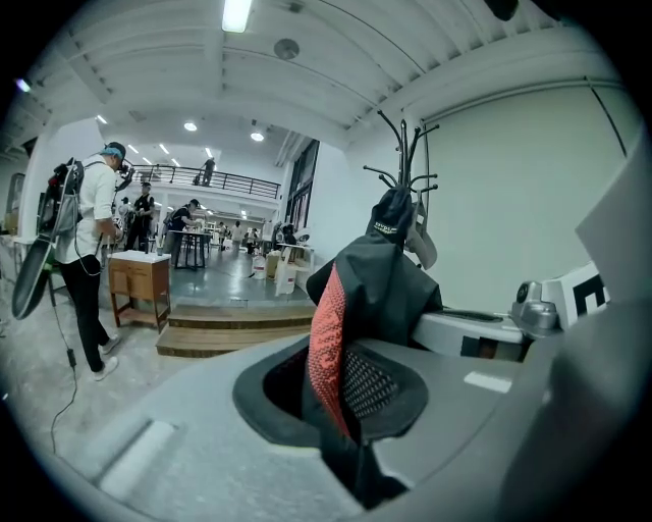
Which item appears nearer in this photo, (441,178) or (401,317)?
(401,317)

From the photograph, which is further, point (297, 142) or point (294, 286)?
point (297, 142)

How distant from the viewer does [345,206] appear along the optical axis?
208.5 centimetres

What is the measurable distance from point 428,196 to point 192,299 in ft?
9.322

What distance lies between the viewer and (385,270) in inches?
4.00

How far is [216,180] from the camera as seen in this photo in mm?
4941

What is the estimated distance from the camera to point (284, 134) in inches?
180.51

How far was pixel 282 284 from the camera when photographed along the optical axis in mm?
2243

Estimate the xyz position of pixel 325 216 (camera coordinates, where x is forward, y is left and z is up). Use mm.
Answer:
(2563, -7, 718)

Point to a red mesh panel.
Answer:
[326,326]

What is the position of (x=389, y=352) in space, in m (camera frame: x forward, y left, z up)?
(0.072, -0.035, -0.050)

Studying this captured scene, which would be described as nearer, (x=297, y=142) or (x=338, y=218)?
(x=338, y=218)

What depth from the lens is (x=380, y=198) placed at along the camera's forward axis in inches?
60.80

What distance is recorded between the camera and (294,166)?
5.538m

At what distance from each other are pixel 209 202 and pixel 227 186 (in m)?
0.955

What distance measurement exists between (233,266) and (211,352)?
2579 millimetres

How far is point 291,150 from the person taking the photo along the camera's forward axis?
505.2 centimetres

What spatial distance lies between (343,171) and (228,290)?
98.10 inches
